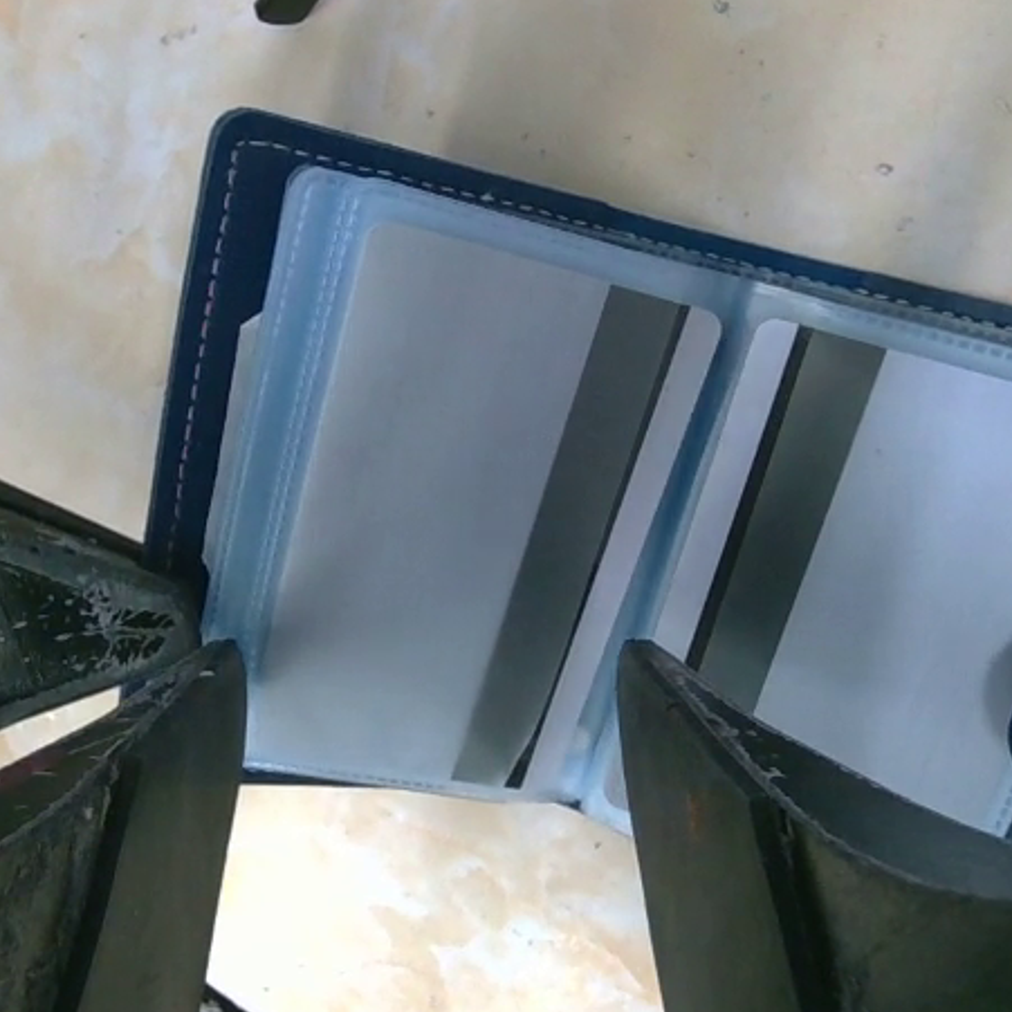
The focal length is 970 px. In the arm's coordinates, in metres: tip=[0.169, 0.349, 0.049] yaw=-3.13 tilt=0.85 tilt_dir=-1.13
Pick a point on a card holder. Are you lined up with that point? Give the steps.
Card holder: pixel (559, 429)
Going straight down, the gripper lands at: (444, 655)
Error right in the image ≈ 0.018 m
Error up in the image ≈ 0.036 m
Image right, in the arm's axes = (cos(yaw), sin(yaw)) = (cos(-3.13), sin(-3.13)) = (-1.000, -0.012)
Image up, in the arm's axes = (-sin(yaw), cos(yaw)) = (0.012, -1.000)
Move = error right · image right + error up · image up = 0.018 · (-1.000, -0.012) + 0.036 · (0.012, -1.000) = (-0.018, -0.036) m
New position = tip + move = (0.169, 0.349) + (-0.018, -0.036) = (0.151, 0.313) m
Length of the move = √((-0.018)² + (-0.036)²) = 0.040 m
Lined up (within 0.02 m)? 0.040 ≥ 0.02, so no
